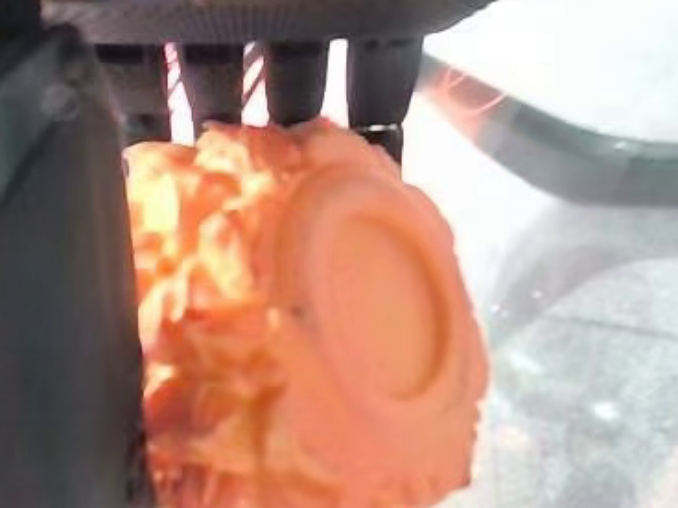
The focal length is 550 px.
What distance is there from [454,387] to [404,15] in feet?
0.206

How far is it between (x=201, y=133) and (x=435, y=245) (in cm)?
5.3

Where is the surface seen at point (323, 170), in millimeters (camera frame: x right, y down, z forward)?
(-3, -14, 94)

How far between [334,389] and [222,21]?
0.190 feet

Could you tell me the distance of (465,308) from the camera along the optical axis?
107mm

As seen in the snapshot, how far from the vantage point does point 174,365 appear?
8.4 centimetres

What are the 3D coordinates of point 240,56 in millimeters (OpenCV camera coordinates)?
(-21, -42, 113)

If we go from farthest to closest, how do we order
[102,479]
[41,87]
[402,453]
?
[402,453] → [102,479] → [41,87]

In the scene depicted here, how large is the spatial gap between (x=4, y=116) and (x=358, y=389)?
2.60 inches

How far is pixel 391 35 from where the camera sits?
0.291 ft

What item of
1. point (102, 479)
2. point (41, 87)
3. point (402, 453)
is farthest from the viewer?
point (402, 453)

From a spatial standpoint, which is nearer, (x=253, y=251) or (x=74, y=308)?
(x=74, y=308)

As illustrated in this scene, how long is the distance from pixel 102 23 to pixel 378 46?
0.054 m

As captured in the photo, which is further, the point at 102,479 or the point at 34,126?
the point at 102,479

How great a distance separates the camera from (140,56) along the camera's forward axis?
0.105 m

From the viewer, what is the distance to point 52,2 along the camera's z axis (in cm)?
5.8

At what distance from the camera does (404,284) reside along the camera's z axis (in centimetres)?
10.1

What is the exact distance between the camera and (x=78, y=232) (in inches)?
2.24

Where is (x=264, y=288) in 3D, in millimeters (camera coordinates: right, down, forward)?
(-12, 5, 85)

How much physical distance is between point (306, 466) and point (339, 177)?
46 millimetres

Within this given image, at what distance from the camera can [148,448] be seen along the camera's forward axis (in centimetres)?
8.2

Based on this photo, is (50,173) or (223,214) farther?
(223,214)

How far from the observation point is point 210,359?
84mm
